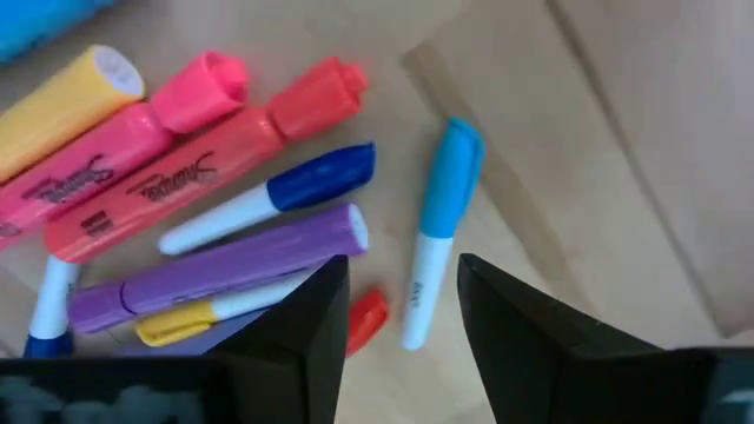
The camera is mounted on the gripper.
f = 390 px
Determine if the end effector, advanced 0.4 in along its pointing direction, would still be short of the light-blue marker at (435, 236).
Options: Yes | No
Yes

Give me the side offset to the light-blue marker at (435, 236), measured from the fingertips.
Right by 0.4 in

